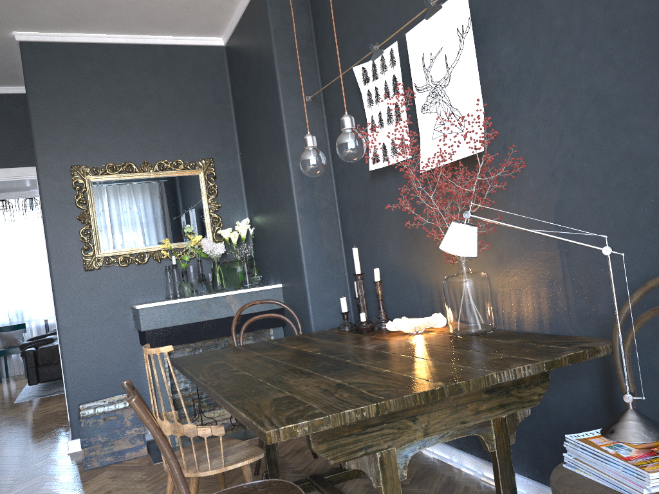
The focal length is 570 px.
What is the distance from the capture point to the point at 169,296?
428cm

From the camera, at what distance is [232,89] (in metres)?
4.64

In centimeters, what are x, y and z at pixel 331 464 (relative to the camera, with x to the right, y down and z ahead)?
(1, 55, 151)

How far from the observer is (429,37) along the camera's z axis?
246 centimetres

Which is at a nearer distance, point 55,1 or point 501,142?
point 501,142

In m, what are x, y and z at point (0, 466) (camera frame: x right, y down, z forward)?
(-2.26, 1.44, 3.92)

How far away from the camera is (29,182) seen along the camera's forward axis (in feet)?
18.0

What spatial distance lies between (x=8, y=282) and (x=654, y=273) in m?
9.37

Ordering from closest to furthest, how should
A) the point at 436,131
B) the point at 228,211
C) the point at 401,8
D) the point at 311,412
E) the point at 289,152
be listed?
the point at 311,412 < the point at 436,131 < the point at 401,8 < the point at 289,152 < the point at 228,211

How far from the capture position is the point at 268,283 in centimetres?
439

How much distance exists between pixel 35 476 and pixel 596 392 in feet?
10.9

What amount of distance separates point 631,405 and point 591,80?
103cm

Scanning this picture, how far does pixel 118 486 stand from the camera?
3.18 m

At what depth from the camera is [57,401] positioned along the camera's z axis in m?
6.15

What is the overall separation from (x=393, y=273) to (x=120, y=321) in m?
2.20

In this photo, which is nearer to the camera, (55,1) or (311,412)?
(311,412)

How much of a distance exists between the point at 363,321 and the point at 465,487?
862 millimetres

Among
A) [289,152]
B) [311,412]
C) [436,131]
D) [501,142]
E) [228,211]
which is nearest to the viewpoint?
[311,412]

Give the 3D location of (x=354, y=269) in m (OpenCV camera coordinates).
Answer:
(0.16, 0.08, 3.65)

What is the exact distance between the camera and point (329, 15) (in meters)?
3.53

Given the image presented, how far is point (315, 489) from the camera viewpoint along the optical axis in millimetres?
2731

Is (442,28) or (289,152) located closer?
(442,28)

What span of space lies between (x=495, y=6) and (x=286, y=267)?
224 centimetres
